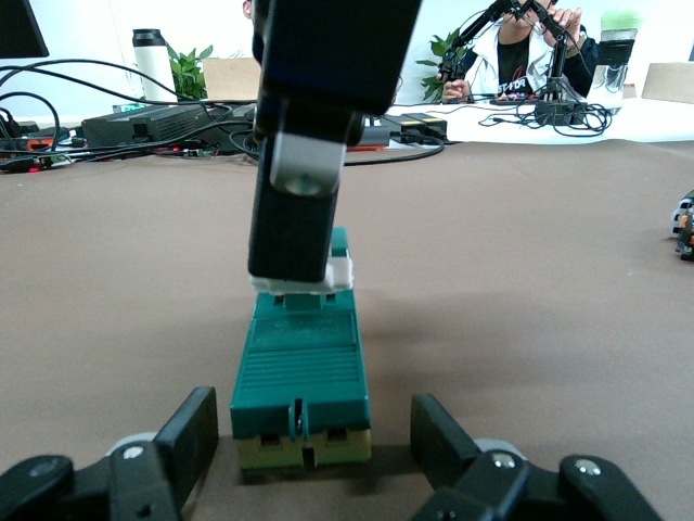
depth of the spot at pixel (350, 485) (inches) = 5.2
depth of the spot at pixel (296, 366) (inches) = 5.6
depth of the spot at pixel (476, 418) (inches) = 6.1
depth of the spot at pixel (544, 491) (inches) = 3.8
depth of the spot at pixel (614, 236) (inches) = 12.0
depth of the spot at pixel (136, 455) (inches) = 4.3
